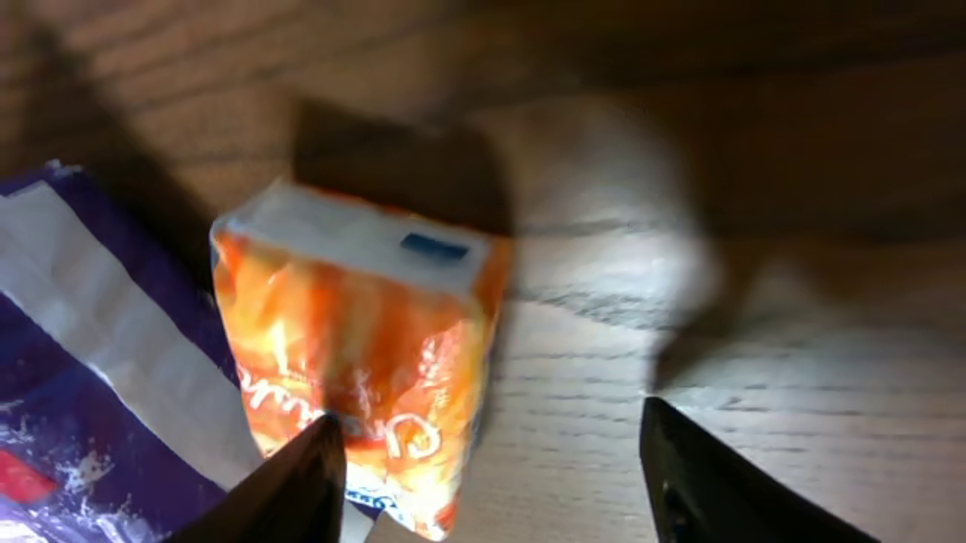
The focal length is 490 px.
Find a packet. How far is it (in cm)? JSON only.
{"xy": [359, 285], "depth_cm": 7.9}
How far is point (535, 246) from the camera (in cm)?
9.2
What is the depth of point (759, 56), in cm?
6.5
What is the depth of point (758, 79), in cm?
6.6
